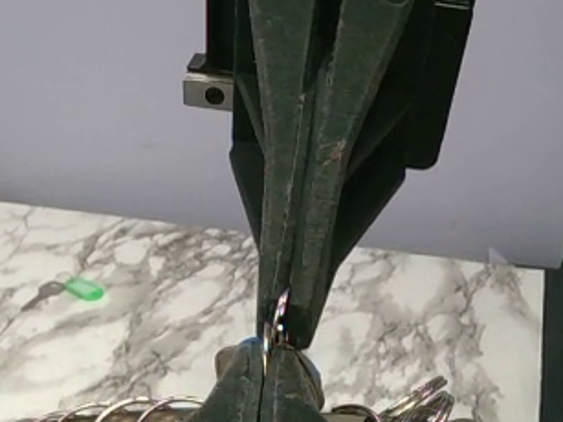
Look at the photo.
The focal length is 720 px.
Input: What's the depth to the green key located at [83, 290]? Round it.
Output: Its depth is about 73 centimetres.
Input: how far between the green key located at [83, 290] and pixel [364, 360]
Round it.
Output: About 30 centimetres apart.
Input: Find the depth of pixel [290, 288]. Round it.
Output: 15 centimetres or so.
